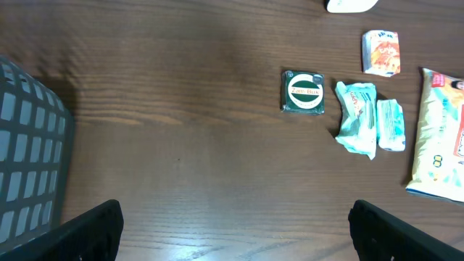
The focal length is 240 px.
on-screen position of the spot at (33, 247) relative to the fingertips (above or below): below
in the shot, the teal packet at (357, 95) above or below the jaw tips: above
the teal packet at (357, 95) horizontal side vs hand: right
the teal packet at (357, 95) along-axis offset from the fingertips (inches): 11
